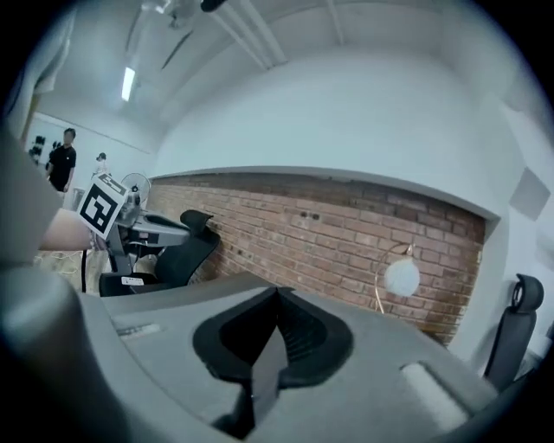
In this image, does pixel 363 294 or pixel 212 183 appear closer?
pixel 363 294

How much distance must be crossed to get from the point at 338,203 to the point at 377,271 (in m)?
0.409

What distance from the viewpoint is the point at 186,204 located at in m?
1.432

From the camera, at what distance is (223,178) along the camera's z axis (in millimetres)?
1154

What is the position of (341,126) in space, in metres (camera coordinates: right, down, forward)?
(0.346, -0.521, 0.584)

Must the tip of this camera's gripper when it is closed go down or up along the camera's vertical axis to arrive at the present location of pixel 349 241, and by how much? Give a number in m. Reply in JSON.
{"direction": "down", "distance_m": 0.054}

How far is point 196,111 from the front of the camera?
172.6 centimetres

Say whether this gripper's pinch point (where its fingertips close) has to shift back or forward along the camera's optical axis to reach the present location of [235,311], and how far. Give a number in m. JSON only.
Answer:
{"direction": "back", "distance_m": 0.041}

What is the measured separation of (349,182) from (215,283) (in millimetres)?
886

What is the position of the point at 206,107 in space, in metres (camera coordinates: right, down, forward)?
(-1.127, -1.779, 1.497)

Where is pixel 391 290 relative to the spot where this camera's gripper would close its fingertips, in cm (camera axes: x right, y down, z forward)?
(40.6, 19.1, 23.5)

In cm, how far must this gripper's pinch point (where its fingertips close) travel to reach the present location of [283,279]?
71.1

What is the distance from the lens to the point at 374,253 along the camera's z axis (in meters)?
0.560

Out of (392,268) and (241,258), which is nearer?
(392,268)

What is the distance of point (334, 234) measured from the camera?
666 mm

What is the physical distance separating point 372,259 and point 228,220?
1016 millimetres

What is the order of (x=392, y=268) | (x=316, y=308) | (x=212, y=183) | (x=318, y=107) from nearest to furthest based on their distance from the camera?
1. (x=316, y=308)
2. (x=392, y=268)
3. (x=318, y=107)
4. (x=212, y=183)

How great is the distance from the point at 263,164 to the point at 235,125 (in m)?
0.661

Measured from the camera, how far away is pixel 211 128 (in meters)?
1.219

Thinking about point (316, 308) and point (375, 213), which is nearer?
point (316, 308)

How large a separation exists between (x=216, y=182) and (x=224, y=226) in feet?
1.597

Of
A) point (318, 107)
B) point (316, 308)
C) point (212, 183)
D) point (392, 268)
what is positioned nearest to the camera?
point (316, 308)

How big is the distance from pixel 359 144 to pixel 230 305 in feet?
2.522

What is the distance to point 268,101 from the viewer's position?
873 mm

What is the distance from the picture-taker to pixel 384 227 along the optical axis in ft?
1.820

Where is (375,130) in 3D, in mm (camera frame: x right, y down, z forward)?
(500, -472, 500)

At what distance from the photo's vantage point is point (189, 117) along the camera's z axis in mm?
1840
